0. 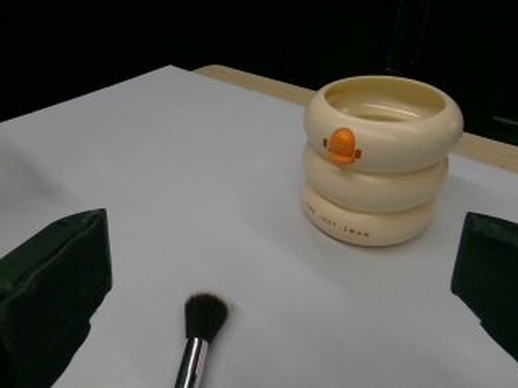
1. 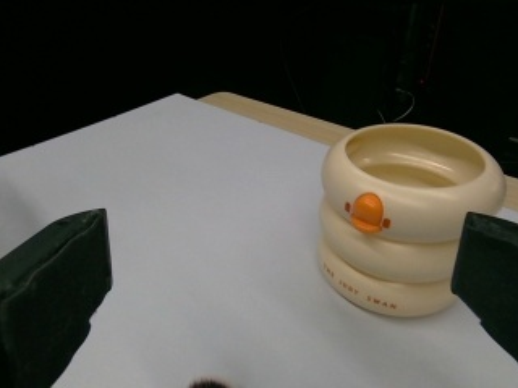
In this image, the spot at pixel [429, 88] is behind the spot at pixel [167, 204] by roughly 124.5 cm.
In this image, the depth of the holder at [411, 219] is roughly 18.5 cm.
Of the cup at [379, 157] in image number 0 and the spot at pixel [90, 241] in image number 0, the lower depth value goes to the spot at pixel [90, 241] in image number 0.
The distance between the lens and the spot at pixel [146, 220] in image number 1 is 33.3 cm.
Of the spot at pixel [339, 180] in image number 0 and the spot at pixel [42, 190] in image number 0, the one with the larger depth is the spot at pixel [42, 190] in image number 0.
